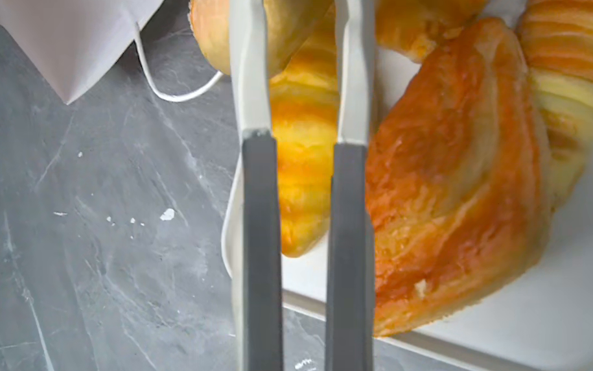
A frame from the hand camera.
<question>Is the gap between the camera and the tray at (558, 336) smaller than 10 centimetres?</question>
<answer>No</answer>
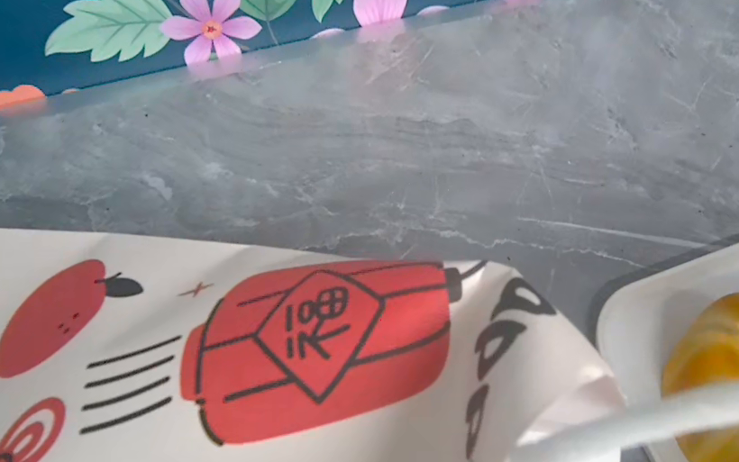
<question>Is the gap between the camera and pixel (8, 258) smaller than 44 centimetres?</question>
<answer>Yes</answer>
